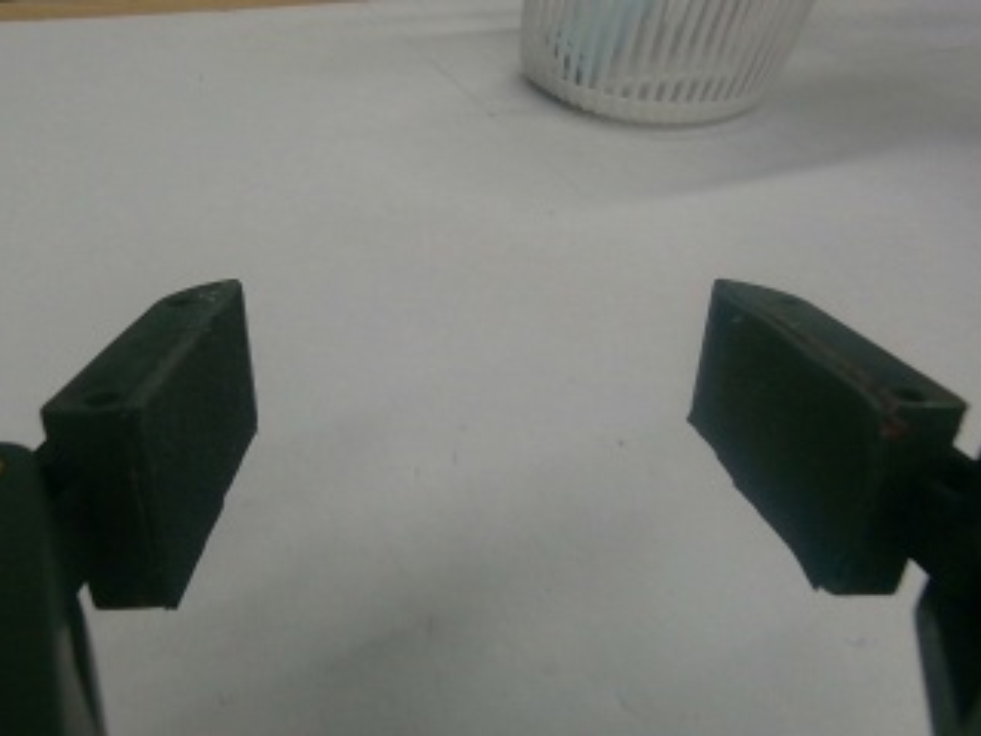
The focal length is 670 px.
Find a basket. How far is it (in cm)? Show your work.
Position in the image: (660, 62)
Endpoints: (522, 62), (783, 62)
Size in the image = 783 - 522 = 261 px
Real size ~ 11.4 cm
Depth = focal length * real size / size in the image = 670 * 11.4 / 261 = 29.3 cm
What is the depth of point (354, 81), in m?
0.297
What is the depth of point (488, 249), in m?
0.216
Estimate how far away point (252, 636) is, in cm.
12.4
